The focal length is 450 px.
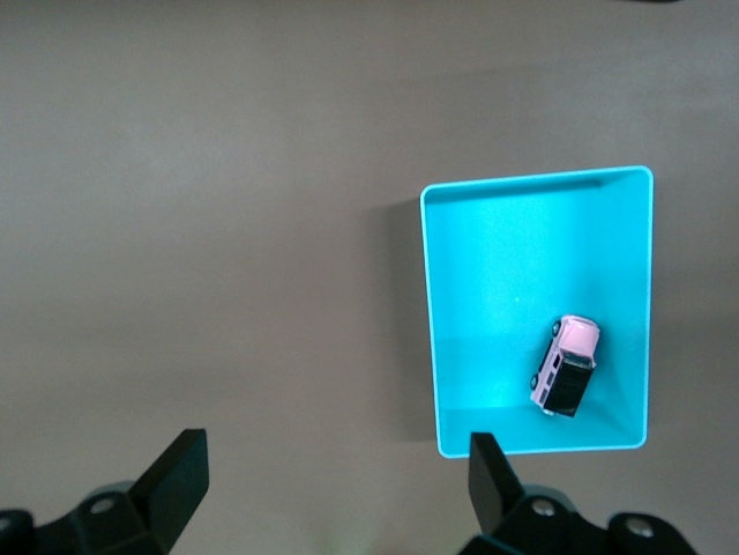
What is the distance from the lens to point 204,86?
539mm

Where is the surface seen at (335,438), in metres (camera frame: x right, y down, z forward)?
(-0.050, 0.218, 0.610)

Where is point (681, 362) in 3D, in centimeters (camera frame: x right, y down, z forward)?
(39.0, 10.5, 55.8)

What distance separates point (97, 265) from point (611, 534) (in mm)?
648

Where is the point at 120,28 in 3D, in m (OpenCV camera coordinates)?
(-0.298, -0.297, 0.524)

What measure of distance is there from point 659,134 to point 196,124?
553 mm

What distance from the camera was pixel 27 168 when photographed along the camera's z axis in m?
0.562

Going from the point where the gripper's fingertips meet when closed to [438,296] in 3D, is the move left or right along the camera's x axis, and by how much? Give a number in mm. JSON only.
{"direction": "right", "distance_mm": 94}

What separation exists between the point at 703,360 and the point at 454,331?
1.028ft

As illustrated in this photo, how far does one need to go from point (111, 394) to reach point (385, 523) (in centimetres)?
42.4

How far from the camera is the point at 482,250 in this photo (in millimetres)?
553

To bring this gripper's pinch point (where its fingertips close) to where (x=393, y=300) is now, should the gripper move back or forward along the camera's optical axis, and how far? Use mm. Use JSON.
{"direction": "forward", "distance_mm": 407}

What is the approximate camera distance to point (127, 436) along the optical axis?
631 mm

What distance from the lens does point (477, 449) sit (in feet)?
0.445

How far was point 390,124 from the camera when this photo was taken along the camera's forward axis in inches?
21.03

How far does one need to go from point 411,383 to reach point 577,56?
441 mm

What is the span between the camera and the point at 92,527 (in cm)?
9.9

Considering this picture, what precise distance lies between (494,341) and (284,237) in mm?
299

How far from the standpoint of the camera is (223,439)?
62.2cm

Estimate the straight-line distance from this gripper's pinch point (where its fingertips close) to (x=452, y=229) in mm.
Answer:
419

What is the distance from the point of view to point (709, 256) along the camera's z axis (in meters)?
0.533

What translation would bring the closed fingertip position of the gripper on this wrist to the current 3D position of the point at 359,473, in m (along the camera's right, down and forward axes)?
(-0.007, 0.209, 0.452)
